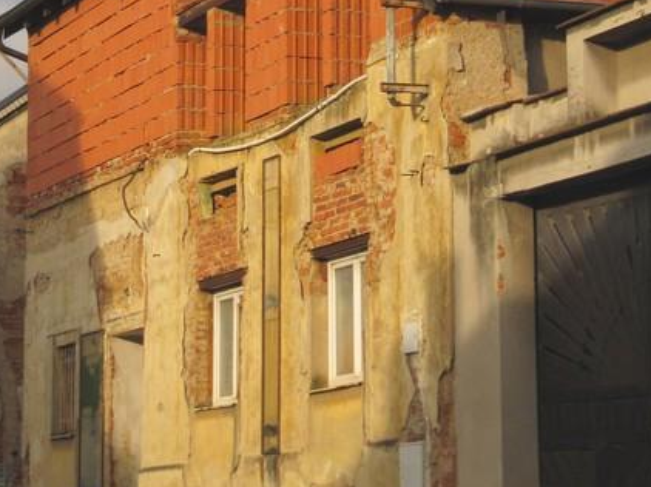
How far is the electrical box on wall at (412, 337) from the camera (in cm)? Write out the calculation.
Edges: (412, 317), (411, 356)
True span ≈ 32.4 cm
Span in pixels = sqrt((412 - 411)^2 + (356 - 317)^2) = 39 px
Focal length ≈ 2110 px
Distance from the camera = focal length * true span / span in pixels = 2110 * 32.4 / 39 = 1752.9 cm
